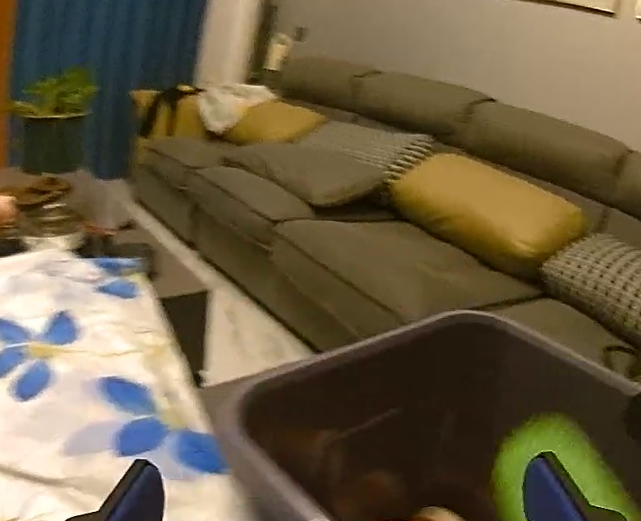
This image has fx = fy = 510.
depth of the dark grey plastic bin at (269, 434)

The depth is 25 cm.

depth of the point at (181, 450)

The depth is 26 cm.

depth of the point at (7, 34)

The depth is 227 cm.

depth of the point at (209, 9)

The depth is 291 cm.

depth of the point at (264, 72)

The depth is 312 cm.

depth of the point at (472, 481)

The depth is 36 cm.

